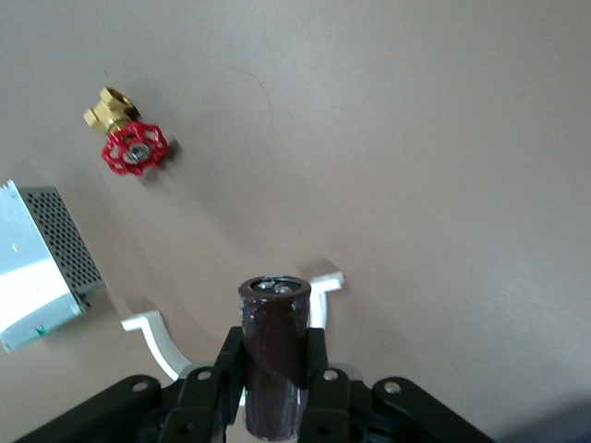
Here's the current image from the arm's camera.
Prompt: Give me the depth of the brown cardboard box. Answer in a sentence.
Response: This photo doesn't show any brown cardboard box.

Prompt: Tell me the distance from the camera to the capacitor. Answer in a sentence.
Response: The camera is separated from the capacitor by 138 mm.

